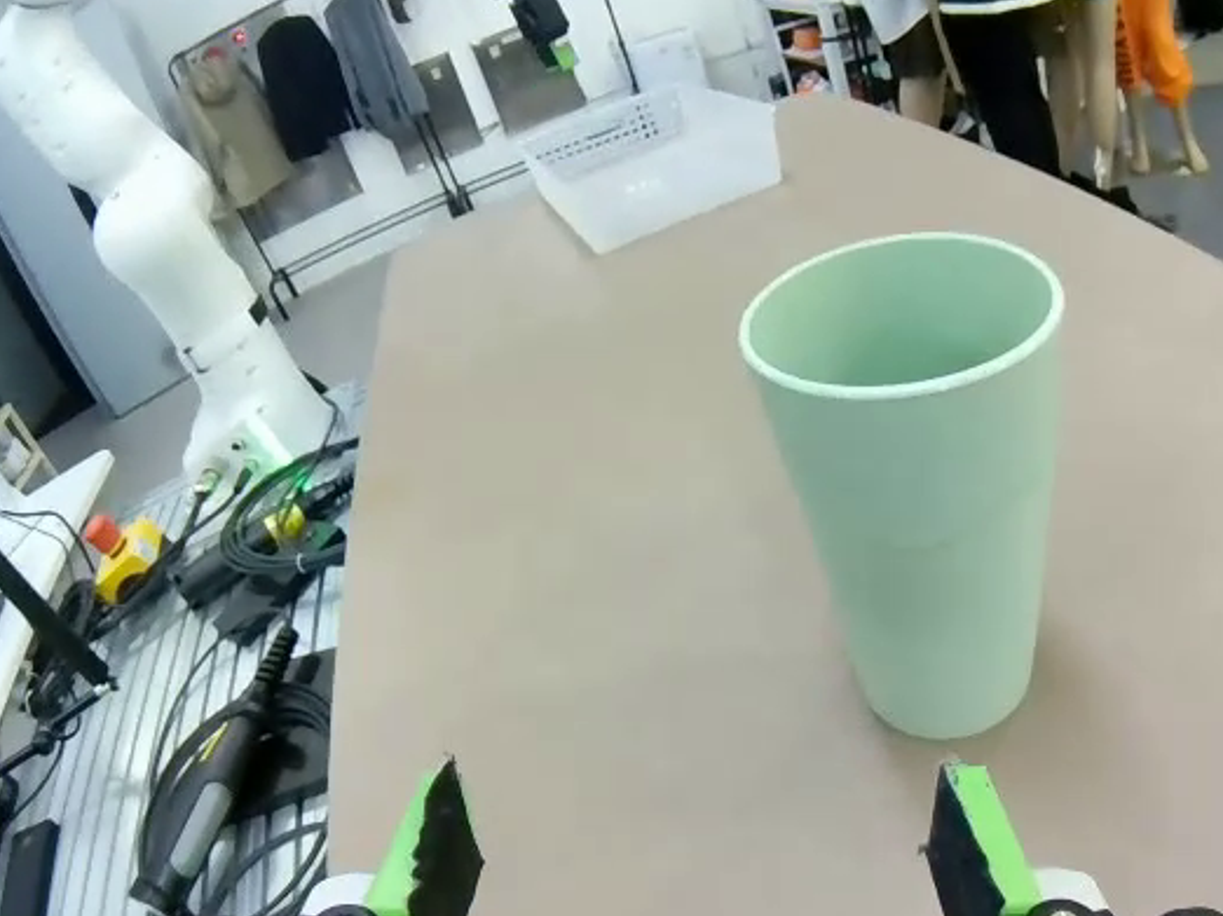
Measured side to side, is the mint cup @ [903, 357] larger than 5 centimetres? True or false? true
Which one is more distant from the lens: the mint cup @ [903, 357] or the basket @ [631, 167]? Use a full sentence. Between the mint cup @ [903, 357] and the basket @ [631, 167], the more distant from the lens is the basket.
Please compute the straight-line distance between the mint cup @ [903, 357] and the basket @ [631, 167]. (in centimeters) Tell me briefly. Straight-line distance, the mint cup @ [903, 357] to the basket @ [631, 167]: 51.4 centimetres.
